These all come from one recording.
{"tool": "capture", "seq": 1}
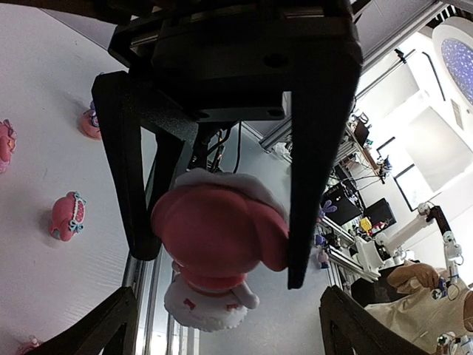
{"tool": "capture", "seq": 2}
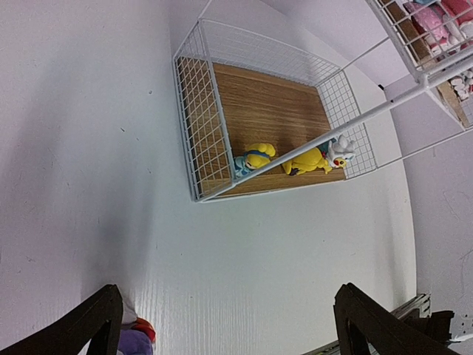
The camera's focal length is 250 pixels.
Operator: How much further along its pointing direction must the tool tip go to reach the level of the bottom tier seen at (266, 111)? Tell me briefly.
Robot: 30.4 centimetres from the fingertips.
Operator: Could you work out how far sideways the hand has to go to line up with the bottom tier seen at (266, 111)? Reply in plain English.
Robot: 5.3 centimetres to the right to line up with the bottom tier seen at (266, 111).
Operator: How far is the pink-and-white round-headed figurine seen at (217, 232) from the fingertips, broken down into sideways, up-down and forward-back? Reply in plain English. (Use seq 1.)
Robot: About 0.4 centimetres to the left, 3.5 centimetres up and 0.4 centimetres forward.
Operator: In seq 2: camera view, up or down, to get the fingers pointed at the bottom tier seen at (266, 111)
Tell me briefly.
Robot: Up.
